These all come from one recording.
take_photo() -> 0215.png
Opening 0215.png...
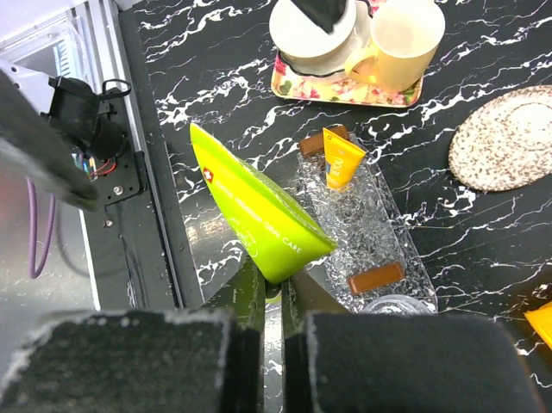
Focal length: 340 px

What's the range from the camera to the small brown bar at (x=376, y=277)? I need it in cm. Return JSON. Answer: {"answer_cm": 36.1}
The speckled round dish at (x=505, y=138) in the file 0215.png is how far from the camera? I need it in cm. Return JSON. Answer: {"answer_cm": 43.3}
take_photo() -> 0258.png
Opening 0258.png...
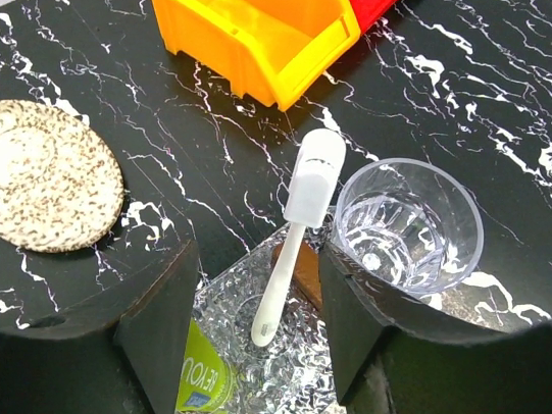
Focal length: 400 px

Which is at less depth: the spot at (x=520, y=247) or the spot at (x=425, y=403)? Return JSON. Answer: {"answer": "spot at (x=425, y=403)"}
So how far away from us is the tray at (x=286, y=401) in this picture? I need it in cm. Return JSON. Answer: {"answer_cm": 25.6}
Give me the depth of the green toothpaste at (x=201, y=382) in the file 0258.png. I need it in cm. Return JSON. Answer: {"answer_cm": 16.1}
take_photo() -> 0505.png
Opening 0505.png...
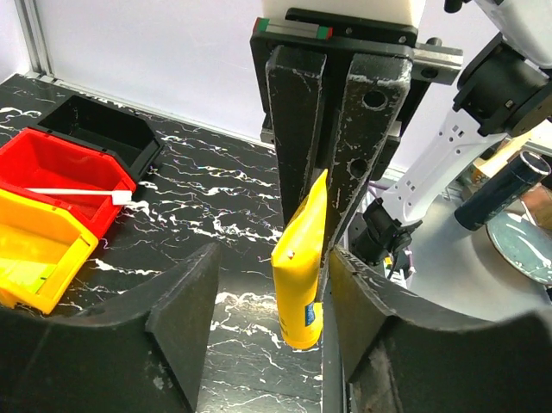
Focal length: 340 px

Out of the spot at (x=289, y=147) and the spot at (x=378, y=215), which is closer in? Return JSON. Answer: {"answer": "spot at (x=289, y=147)"}
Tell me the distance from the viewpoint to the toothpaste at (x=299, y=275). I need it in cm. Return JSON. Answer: {"answer_cm": 13.8}
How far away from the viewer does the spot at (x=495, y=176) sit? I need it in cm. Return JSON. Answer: {"answer_cm": 75.5}
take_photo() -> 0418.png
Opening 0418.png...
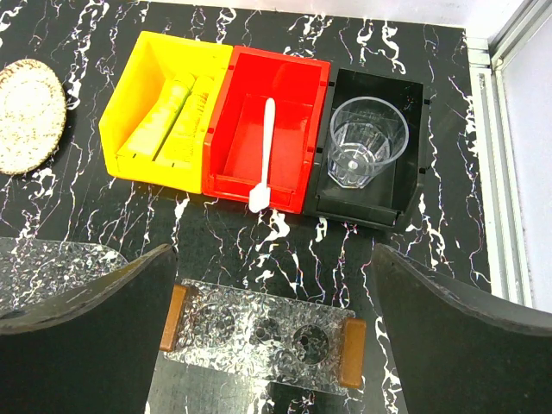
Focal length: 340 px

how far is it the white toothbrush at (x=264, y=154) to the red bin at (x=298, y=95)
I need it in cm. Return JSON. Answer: {"answer_cm": 10.9}
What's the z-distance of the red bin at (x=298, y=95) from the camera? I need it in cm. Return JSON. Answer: {"answer_cm": 45.7}
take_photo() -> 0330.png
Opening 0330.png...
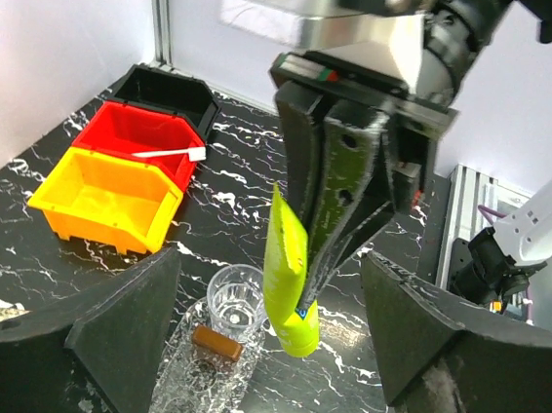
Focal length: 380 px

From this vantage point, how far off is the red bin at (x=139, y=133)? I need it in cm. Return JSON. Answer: {"answer_cm": 68.9}
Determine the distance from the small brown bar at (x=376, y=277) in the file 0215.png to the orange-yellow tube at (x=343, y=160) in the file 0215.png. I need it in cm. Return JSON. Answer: {"answer_cm": 13.0}
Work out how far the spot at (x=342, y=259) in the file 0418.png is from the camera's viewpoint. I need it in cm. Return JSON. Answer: {"answer_cm": 40.7}
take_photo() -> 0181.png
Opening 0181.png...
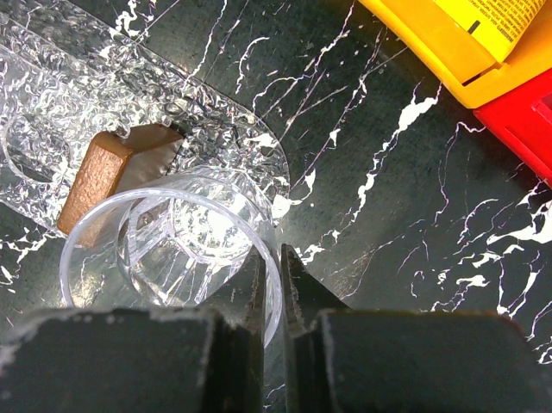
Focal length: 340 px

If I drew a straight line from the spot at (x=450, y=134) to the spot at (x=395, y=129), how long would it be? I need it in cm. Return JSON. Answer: {"answer_cm": 3.7}
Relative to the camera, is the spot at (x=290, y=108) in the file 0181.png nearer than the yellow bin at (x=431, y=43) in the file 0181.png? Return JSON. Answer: {"answer": false}
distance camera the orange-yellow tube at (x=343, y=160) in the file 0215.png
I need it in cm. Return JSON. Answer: {"answer_cm": 34.0}
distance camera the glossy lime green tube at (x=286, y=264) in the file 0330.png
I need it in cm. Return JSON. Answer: {"answer_cm": 17.2}
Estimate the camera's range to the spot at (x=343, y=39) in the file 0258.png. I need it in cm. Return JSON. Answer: {"answer_cm": 37.0}
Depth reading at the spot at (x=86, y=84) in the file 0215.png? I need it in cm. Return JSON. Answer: {"answer_cm": 44.8}
